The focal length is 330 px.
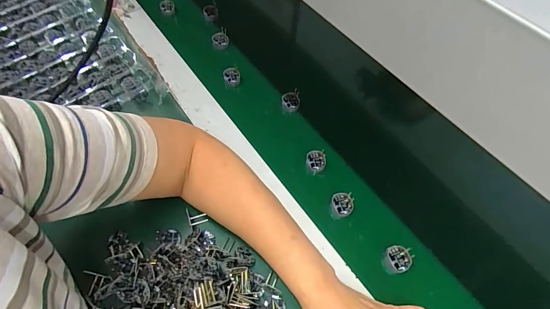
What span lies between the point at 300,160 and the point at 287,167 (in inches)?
0.85

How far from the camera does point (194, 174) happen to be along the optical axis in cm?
35.9

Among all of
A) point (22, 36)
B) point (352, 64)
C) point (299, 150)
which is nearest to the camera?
point (299, 150)

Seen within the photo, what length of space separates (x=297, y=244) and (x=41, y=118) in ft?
0.797

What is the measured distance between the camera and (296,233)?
33.4cm

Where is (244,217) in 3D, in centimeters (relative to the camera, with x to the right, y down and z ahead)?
(-3.2, 6.5, 33.9)

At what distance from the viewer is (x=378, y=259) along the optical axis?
0.409m

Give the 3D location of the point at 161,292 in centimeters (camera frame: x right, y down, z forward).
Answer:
(-11.9, 14.4, 34.4)

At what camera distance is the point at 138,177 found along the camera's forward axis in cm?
31.3

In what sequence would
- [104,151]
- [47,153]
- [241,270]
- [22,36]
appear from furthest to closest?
[22,36]
[241,270]
[104,151]
[47,153]

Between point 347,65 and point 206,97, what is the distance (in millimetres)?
634

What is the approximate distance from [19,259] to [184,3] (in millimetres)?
573

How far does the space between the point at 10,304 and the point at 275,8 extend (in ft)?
3.387

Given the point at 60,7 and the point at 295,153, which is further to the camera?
the point at 60,7

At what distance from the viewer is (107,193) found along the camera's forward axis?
300 mm

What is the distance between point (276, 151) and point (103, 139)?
24.3 centimetres

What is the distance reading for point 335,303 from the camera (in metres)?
0.301

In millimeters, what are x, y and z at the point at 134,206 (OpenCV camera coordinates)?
(-265, 98, 617)

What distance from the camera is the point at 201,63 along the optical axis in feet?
1.877

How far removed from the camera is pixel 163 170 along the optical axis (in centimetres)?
35.7

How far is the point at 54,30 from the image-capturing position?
0.532m

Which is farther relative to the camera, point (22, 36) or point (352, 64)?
point (352, 64)

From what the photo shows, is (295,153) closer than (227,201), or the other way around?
(227,201)
